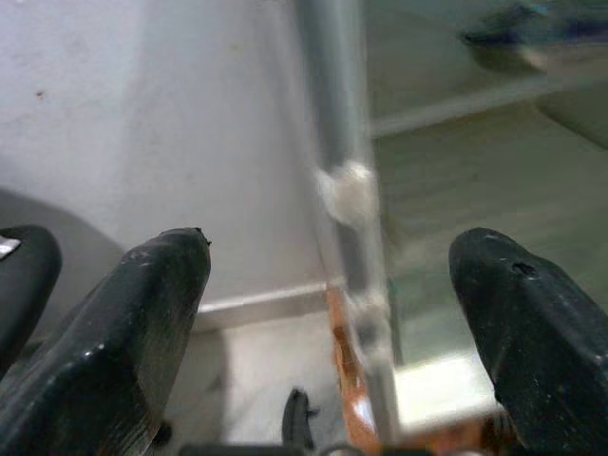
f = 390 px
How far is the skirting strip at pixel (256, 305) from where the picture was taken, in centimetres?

About 92.6cm.

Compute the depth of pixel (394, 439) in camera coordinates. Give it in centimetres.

Pixel (394, 439) sits about 48.2cm away.

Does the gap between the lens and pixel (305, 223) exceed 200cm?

no

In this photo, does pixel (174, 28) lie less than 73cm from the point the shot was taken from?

yes

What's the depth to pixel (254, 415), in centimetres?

79.7cm or so.

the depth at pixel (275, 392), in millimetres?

Maybe 823mm.

